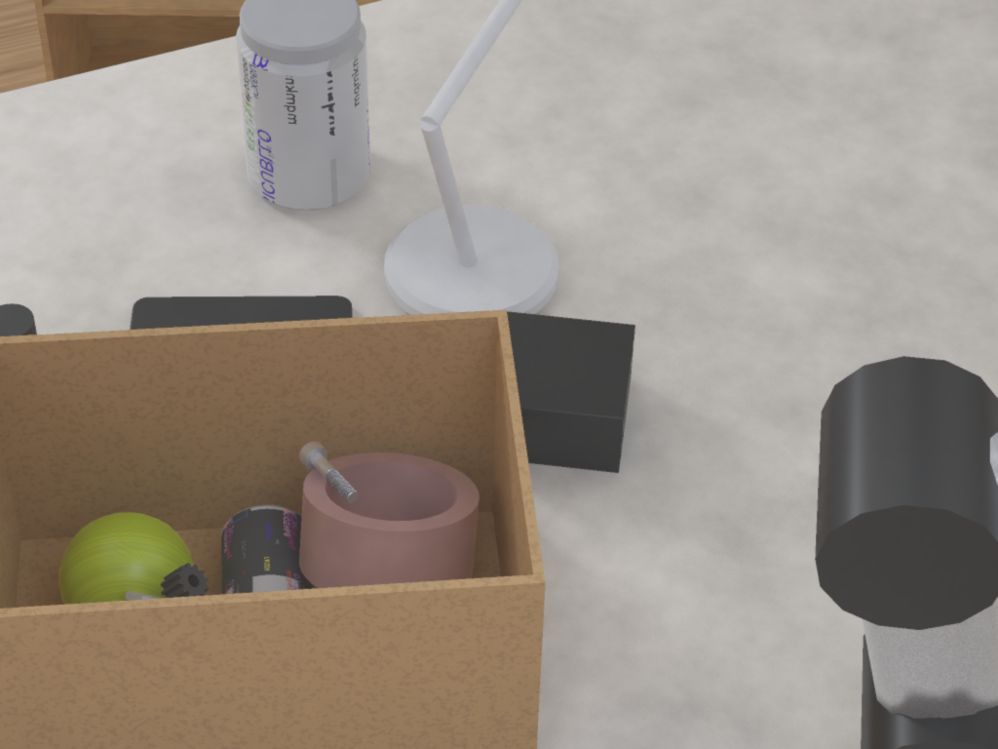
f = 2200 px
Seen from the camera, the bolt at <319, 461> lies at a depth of 1.26 m.
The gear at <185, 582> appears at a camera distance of 1.21 m.
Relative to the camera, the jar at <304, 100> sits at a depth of 1.49 m.
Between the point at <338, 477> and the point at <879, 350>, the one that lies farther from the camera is the point at <879, 350>.
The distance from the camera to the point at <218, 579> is 1.32 m.
